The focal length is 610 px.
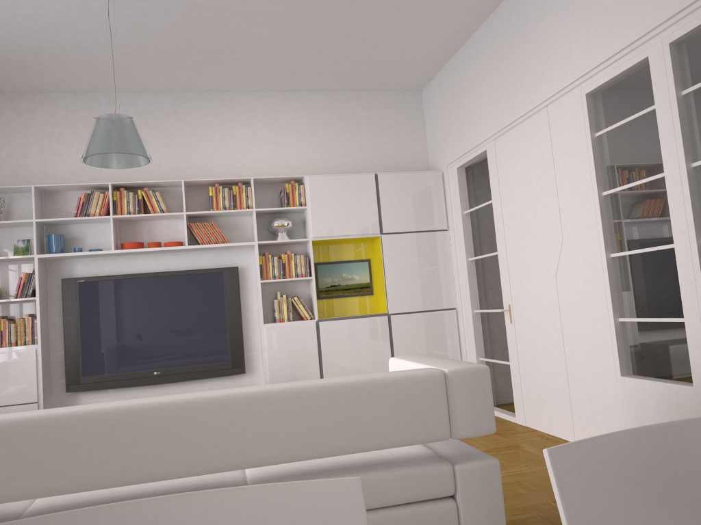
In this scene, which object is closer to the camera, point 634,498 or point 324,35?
point 634,498

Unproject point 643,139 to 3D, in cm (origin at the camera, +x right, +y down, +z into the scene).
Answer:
(172, -65, 355)

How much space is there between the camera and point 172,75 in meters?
5.91

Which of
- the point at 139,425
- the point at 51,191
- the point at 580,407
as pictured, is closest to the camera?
the point at 139,425

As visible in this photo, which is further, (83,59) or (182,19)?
(83,59)

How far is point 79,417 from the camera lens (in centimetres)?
199

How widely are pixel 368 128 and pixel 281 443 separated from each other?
509 cm

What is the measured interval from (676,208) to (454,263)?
10.4 feet

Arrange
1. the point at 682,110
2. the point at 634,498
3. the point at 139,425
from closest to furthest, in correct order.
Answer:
the point at 634,498
the point at 139,425
the point at 682,110

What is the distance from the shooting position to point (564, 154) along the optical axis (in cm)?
427

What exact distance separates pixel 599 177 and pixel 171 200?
4.06 meters

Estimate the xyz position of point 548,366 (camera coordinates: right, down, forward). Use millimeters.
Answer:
(1520, 898, 4656)

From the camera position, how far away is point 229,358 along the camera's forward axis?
6007 mm

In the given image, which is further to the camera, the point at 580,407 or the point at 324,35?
the point at 324,35

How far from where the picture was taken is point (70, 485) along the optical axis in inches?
77.0

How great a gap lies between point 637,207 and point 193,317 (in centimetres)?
412

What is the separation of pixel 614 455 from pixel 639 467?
4 centimetres

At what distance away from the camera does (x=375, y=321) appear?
6143mm

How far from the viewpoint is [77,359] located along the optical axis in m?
5.71

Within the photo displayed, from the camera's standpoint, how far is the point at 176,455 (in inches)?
80.0

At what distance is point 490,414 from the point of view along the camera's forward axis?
2293 millimetres

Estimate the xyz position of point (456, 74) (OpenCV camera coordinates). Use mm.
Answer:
(1048, -1725, 5977)

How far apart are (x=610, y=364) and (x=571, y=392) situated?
0.54 meters
